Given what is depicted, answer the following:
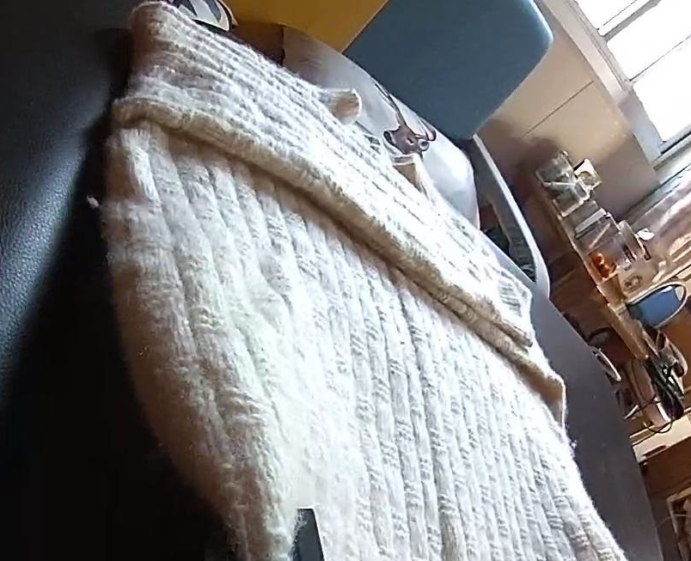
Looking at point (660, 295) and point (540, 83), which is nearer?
point (540, 83)

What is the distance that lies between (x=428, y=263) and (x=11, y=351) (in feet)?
0.97

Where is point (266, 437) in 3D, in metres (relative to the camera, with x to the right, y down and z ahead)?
(-0.019, 0.038, 0.124)

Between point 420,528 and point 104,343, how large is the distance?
16.7cm

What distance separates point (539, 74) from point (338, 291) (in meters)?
1.42

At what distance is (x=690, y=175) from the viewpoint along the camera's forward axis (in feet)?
5.15

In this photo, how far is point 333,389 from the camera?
0.793ft

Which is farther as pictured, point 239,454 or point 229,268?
point 229,268

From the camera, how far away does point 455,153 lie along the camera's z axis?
109.6 centimetres

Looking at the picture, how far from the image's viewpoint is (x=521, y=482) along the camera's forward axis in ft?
1.10

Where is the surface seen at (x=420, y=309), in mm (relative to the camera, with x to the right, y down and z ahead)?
(52, 19, 367)

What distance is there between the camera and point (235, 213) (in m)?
0.27

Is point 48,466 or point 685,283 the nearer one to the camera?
point 48,466

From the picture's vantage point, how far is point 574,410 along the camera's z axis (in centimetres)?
60.6

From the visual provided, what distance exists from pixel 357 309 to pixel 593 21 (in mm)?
1551

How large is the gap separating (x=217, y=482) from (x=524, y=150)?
5.431 feet

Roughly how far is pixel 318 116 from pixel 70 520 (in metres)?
0.34

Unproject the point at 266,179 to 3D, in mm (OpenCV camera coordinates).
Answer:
(-46, -61, 310)

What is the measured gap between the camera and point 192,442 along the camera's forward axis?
0.12m

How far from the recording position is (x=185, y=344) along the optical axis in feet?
0.46

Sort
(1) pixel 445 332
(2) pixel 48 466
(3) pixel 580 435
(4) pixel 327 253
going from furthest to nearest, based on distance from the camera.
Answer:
(3) pixel 580 435 > (1) pixel 445 332 > (4) pixel 327 253 > (2) pixel 48 466

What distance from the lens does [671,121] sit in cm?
161.6

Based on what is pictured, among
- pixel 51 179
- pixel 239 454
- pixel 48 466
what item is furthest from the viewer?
pixel 51 179
